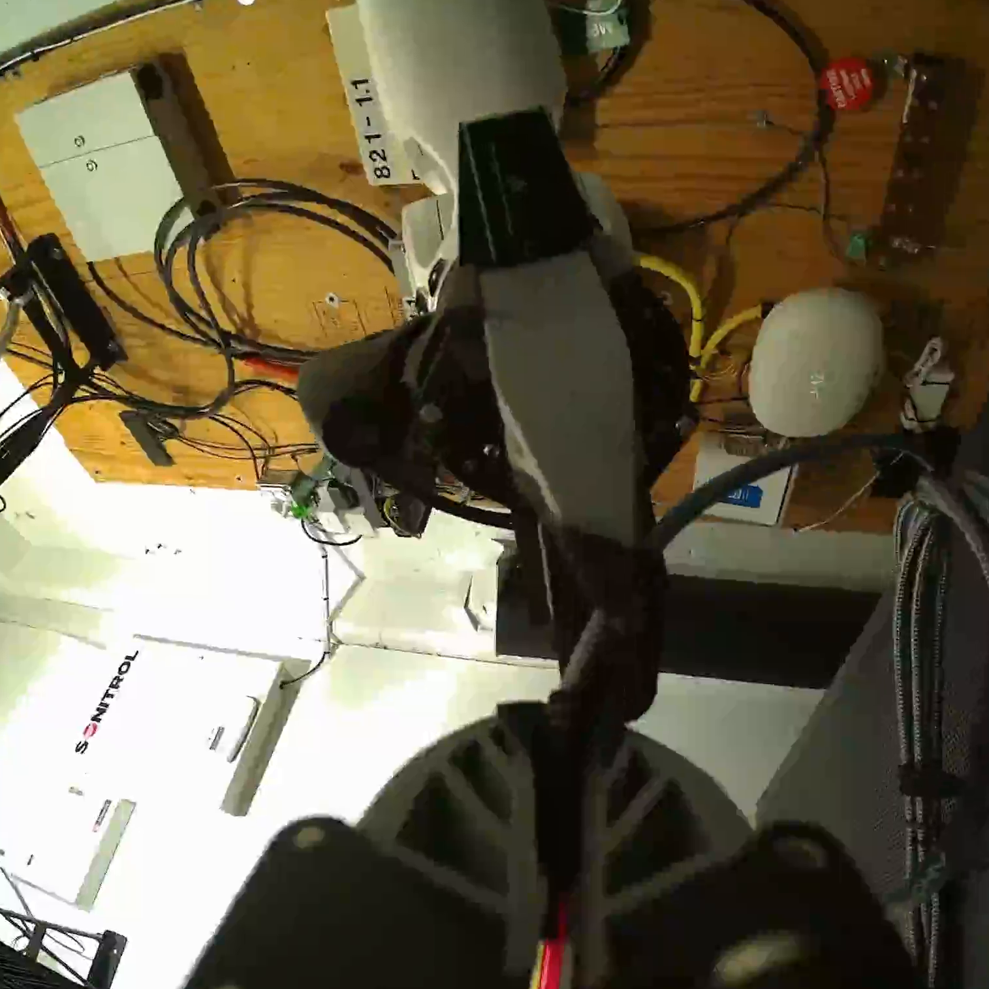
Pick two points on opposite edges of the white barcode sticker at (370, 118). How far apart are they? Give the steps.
Physical size ≈ 24.9 cm
Opposite edges: (331, 9), (395, 185)
Size in pixels = √((395 − 331)² + (185 − 9)²) = 187 px
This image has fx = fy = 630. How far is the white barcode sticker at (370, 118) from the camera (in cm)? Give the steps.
Distance from the camera = focal length × physical size / size in pixels = 630 × 24.9 / 187 = 83.9 cm
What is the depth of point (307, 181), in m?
1.038
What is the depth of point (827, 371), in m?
1.016
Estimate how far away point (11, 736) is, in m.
1.869
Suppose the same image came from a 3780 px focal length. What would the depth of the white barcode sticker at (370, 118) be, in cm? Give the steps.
Distance from the camera = focal length × physical size / size in pixels = 3780 × 24.9 / 187 = 503.3 cm
